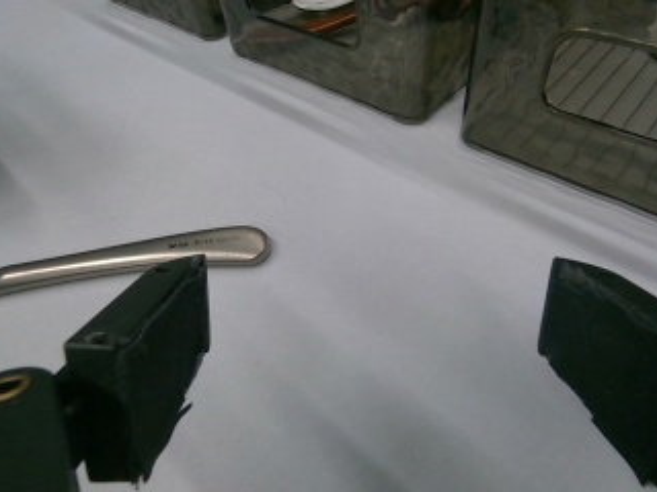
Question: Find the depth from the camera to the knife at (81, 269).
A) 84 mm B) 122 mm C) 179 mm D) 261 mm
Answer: C

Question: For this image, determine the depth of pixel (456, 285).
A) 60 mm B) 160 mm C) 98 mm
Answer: B

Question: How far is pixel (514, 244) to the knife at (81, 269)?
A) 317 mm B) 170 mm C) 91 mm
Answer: B

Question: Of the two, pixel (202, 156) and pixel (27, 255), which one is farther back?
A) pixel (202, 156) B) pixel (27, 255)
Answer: A

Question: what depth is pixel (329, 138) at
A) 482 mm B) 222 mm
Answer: B

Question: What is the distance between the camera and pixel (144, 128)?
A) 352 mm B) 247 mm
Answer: B

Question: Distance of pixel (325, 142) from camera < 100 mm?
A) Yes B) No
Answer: B

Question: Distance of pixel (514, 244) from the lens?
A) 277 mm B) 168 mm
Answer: B

